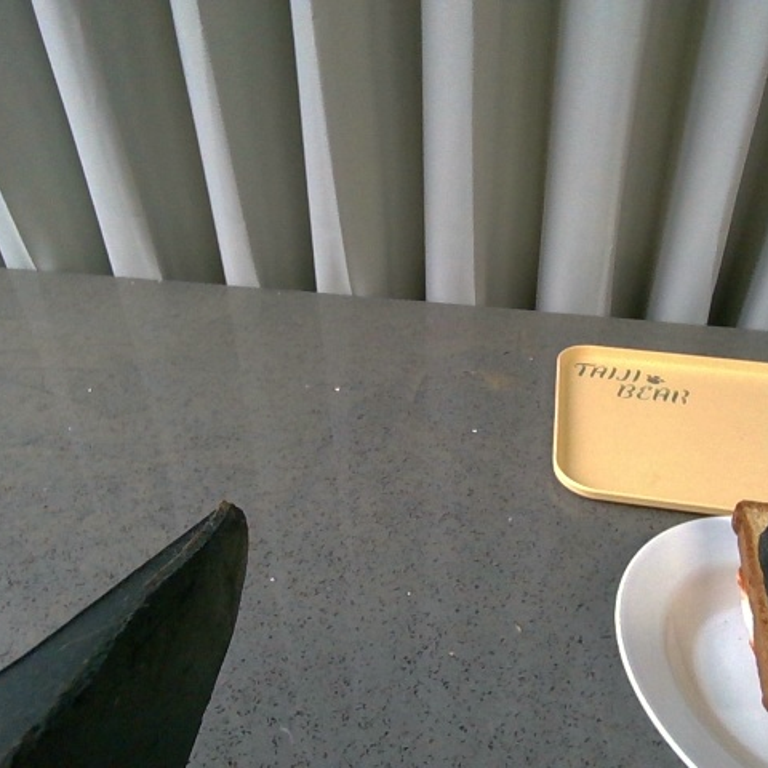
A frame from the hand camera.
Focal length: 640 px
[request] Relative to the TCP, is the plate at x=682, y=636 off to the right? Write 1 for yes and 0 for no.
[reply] 1
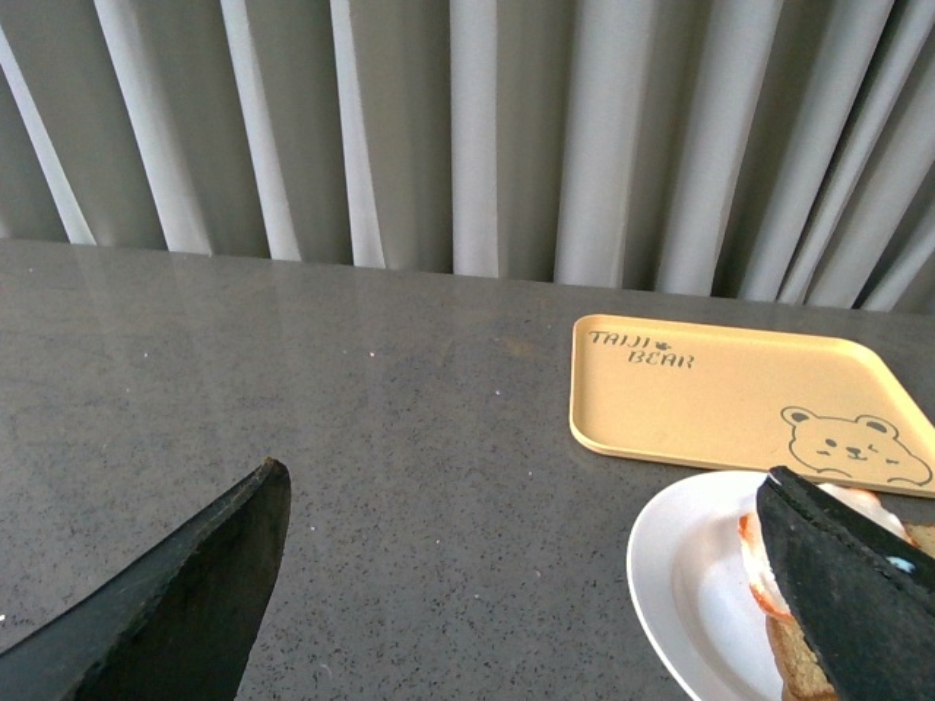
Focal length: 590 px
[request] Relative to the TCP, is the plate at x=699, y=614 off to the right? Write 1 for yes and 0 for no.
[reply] 1
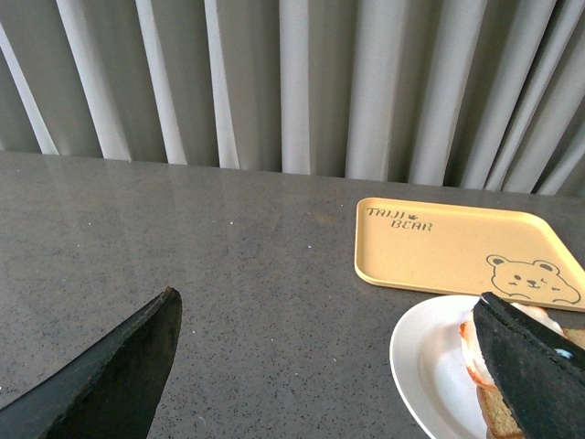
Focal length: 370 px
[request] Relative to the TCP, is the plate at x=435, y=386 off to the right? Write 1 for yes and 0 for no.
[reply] 1
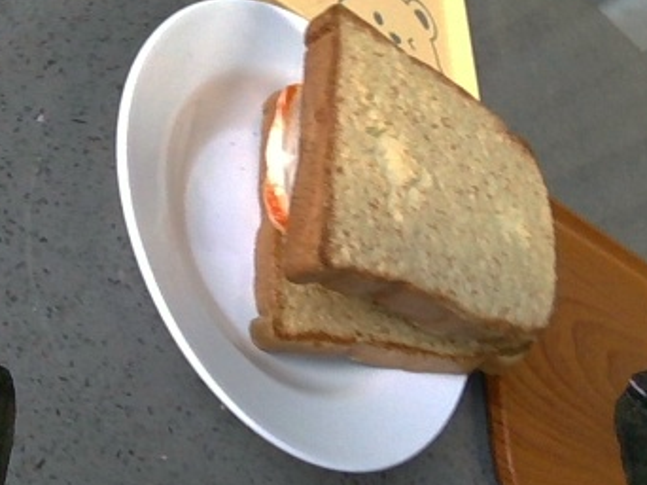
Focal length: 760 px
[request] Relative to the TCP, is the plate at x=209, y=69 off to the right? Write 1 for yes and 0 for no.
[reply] 0
